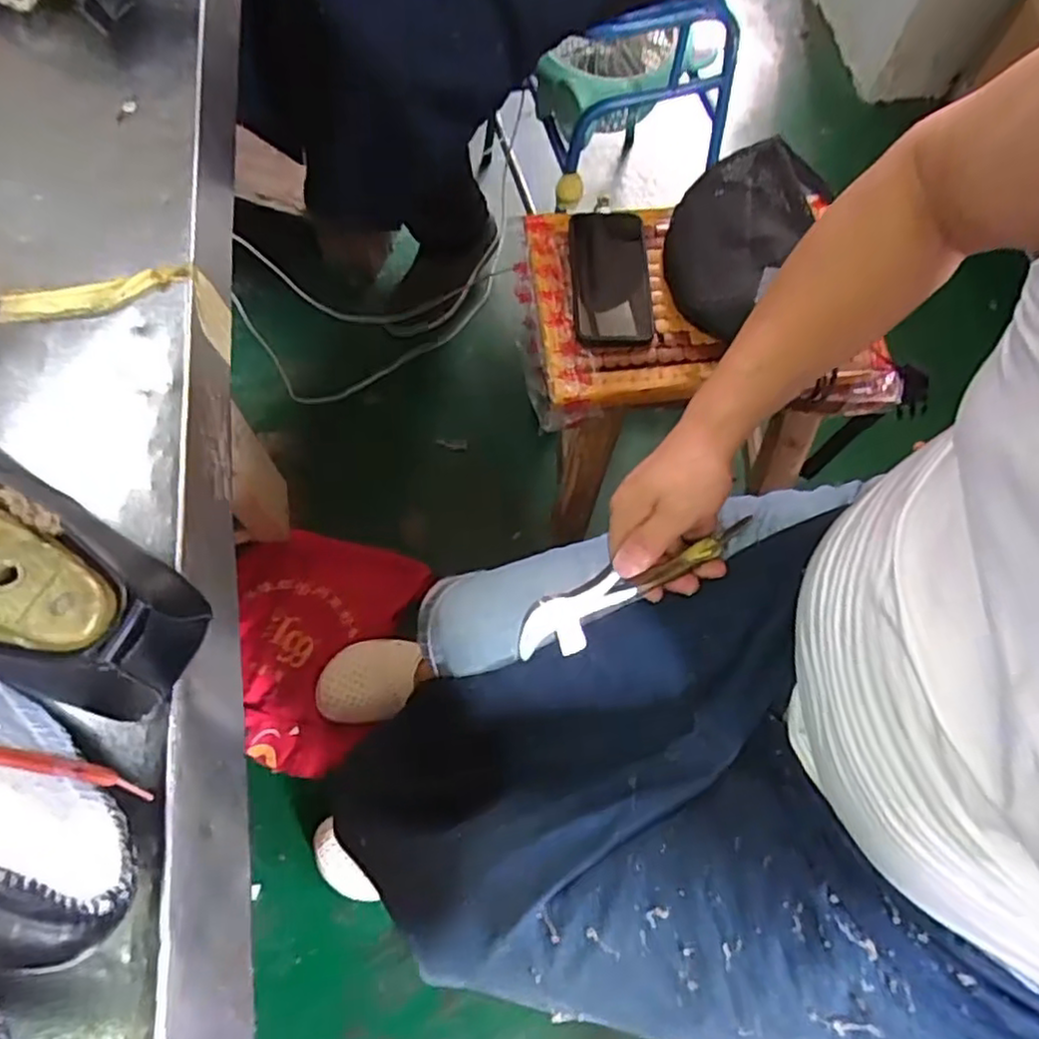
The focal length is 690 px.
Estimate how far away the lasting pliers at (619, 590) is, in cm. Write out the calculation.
Opposite edges: (520, 630), (751, 520)
Actual size across the line of sight ≈ 18.3 cm
Size in pixels = √((751 − 520)² + (630 − 520)²) = 256 px
Depth = focal length × actual size / size in pixels = 690 × 18.3 / 256 = 49.3 cm
